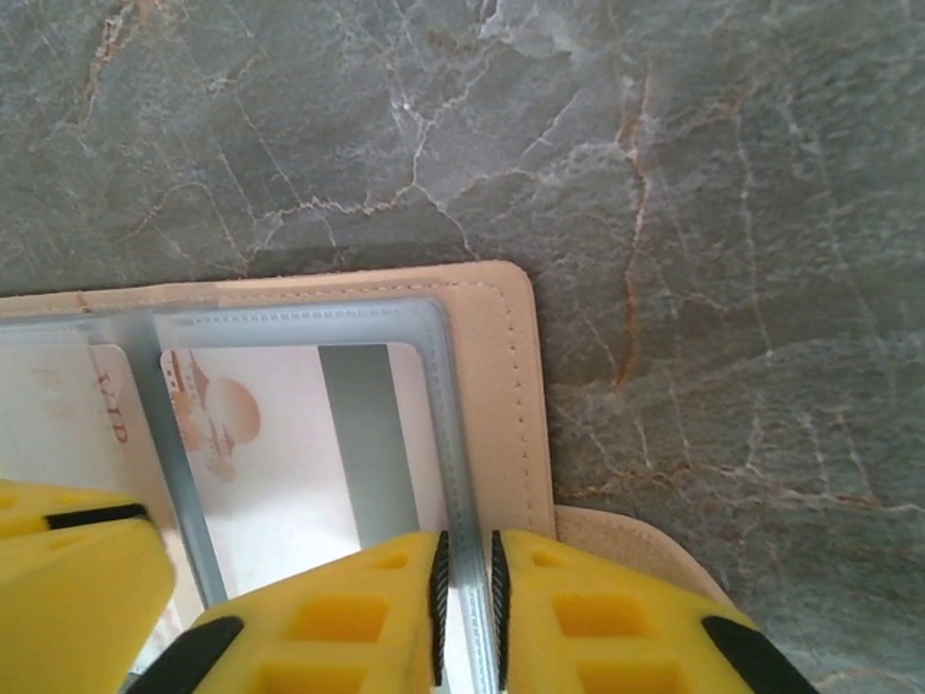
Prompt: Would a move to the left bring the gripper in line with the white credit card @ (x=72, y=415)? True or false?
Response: True.

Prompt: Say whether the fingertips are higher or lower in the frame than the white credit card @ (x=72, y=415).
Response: Lower.

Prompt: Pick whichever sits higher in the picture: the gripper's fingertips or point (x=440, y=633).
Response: The gripper's fingertips.

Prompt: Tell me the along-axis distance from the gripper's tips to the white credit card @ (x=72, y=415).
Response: ~4 cm.

